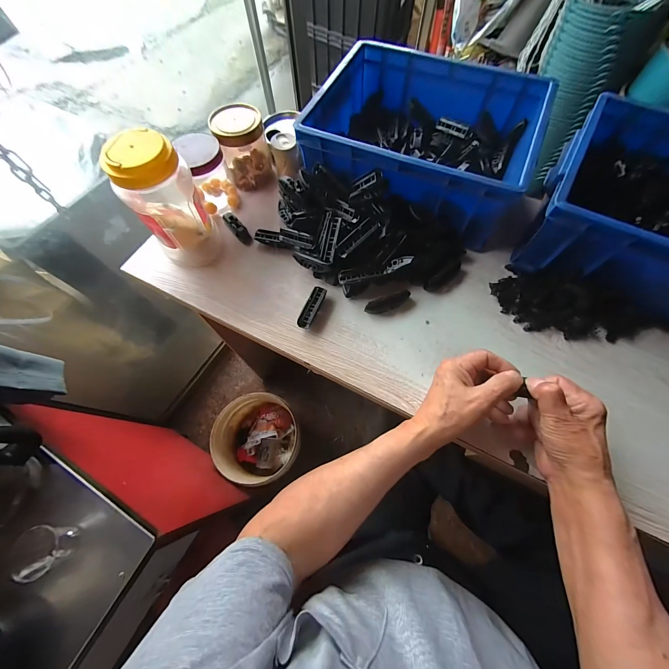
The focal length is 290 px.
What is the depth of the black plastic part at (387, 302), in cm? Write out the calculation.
Edge pixels: (364, 310), (410, 296)
Real size ≈ 7.3 cm
Size in pixels = √((410 − 364)² + (310 − 296)²) = 48 px
Depth = focal length × real size ÷ size in pixels = 290 × 7.3 ÷ 48 = 44.1 cm
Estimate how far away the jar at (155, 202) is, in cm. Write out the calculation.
Edge pixels: (117, 133), (214, 260)
Real size ≈ 23.4 cm
Size in pixels = √((214 − 117)² + (260 − 133)²) = 160 px
Depth = focal length × real size ÷ size in pixels = 290 × 23.4 ÷ 160 = 42.4 cm
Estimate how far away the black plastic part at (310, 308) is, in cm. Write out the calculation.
Edge pixels: (322, 287), (301, 328)
Real size ≈ 7.0 cm
Size in pixels = √((322 − 301)² + (328 − 287)²) = 46 px
Depth = focal length × real size ÷ size in pixels = 290 × 7.0 ÷ 46 = 44.1 cm
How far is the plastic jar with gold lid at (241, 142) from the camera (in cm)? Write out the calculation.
Edge pixels: (230, 103), (253, 191)
Real size ≈ 16.3 cm
Size in pixels = √((253 − 230)² + (191 − 103)²) = 91 px
Depth = focal length × real size ÷ size in pixels = 290 × 16.3 ÷ 91 = 51.9 cm
